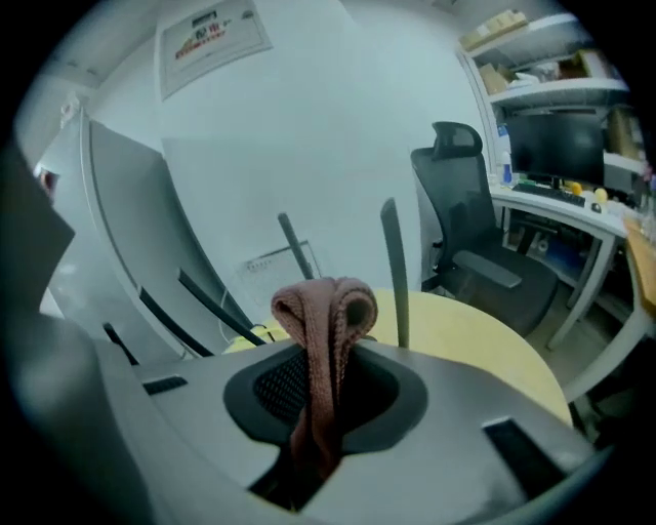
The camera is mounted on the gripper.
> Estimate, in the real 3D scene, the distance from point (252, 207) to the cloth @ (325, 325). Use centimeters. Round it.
around 53 centimetres
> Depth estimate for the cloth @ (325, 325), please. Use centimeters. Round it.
around 8 centimetres
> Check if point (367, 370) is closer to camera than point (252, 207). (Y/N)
Y
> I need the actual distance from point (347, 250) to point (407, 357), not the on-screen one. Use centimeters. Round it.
around 55 centimetres
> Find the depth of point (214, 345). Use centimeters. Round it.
around 50 centimetres
